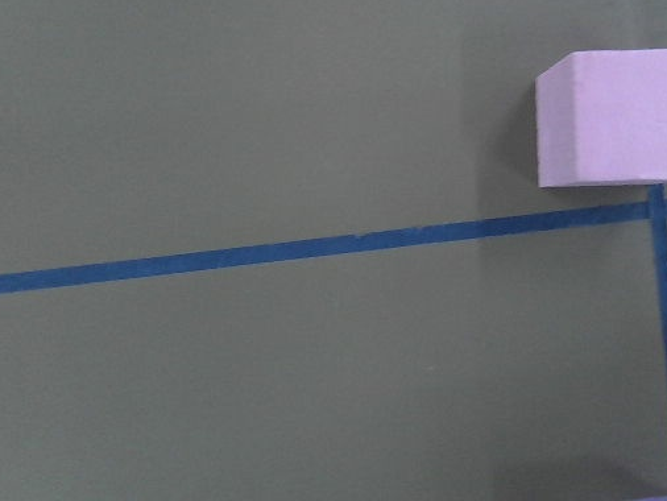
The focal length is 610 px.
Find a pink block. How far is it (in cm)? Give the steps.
Position in the image: (621, 112)
Edge pixels: (620, 51), (624, 184)
Size in pixels = √((624 - 620)² + (184 - 51)²) = 133 px
Physical size ≈ 6.1 cm
Distance = focal length × physical size / size in pixels = 610 × 6.1 / 133 = 28.0 cm
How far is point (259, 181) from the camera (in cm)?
33.1
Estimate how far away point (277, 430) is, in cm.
32.8
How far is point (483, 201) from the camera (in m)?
0.34
